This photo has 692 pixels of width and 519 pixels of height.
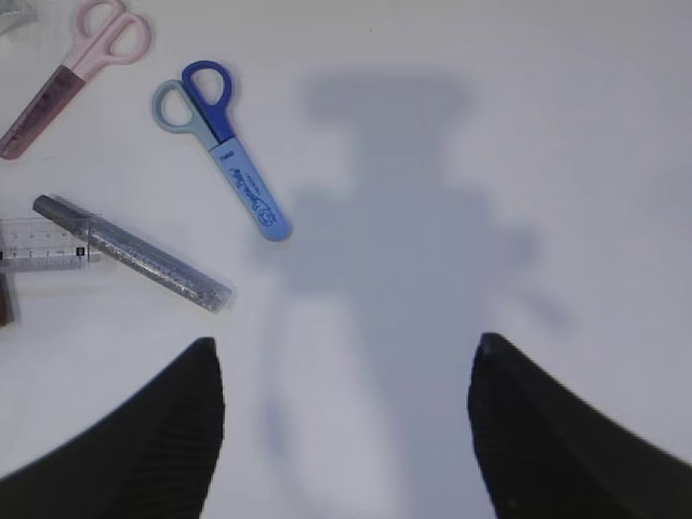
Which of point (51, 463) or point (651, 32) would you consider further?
point (651, 32)

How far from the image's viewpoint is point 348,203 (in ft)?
1.047

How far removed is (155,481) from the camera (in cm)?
8.1

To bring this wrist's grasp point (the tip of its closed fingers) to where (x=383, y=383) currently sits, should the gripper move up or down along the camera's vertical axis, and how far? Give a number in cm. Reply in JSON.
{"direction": "down", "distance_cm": 5.7}

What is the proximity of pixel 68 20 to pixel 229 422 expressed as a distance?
27.6 cm

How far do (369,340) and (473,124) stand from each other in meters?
0.143

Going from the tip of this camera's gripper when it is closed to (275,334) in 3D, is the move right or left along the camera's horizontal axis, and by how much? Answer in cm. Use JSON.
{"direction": "left", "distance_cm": 4.2}

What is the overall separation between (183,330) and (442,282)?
15.6cm

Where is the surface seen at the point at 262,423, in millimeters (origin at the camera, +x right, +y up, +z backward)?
(-49, -106, -306)

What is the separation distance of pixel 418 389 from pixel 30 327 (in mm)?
235

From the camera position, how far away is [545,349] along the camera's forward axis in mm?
300

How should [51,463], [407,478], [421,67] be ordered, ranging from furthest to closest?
[421,67] > [407,478] > [51,463]

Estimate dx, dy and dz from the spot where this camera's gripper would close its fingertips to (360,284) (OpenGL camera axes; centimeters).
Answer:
(0.8, -0.1, -19.1)

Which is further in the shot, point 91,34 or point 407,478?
point 91,34

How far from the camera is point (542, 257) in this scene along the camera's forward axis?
0.307 m

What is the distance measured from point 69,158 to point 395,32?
218 millimetres

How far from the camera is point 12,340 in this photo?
322 mm

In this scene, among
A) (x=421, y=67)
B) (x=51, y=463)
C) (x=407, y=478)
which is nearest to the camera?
(x=51, y=463)

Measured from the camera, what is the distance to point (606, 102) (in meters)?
0.316

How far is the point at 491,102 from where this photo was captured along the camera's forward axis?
1.053 feet

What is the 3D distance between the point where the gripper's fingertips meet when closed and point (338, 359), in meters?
0.192

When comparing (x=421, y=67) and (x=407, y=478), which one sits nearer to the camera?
(x=407, y=478)

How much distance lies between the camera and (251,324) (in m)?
0.314

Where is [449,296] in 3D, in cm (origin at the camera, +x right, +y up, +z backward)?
(5.9, -3.3, -30.8)

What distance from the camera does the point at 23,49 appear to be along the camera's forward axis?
0.347 metres

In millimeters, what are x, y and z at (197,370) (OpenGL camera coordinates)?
(-28, -25, -100)

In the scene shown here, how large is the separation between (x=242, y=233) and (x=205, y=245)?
2.4 centimetres
